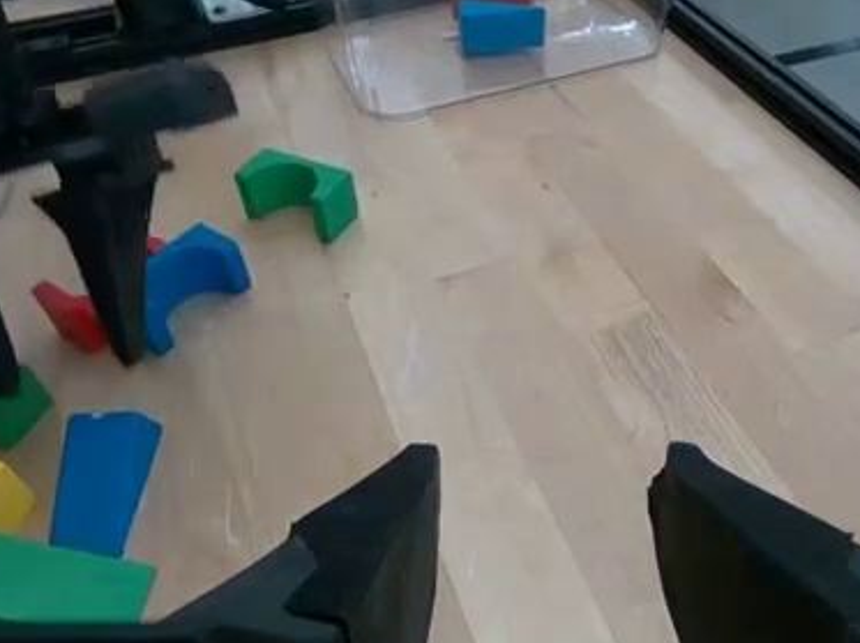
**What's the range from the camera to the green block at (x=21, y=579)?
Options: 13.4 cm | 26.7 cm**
26.7 cm

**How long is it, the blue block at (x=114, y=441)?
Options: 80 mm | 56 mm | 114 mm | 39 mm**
56 mm

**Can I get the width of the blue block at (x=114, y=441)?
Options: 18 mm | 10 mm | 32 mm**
32 mm

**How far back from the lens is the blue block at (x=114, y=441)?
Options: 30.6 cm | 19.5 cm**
30.6 cm

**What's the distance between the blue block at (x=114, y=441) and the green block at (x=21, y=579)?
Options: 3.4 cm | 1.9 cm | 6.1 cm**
6.1 cm

